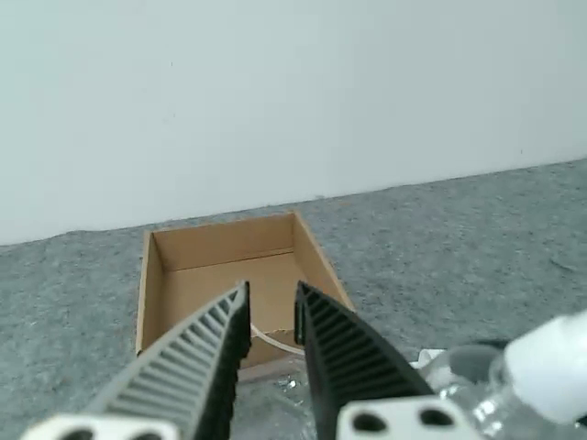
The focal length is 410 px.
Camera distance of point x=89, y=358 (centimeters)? Roughly 37.5 cm
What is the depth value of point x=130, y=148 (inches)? Roughly 21.4 in
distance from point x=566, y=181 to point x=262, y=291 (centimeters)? Roughly 53.0 cm
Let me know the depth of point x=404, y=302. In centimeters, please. Roughly 45.2 cm
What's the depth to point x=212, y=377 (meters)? Roughly 0.088 m
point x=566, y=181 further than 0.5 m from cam Yes
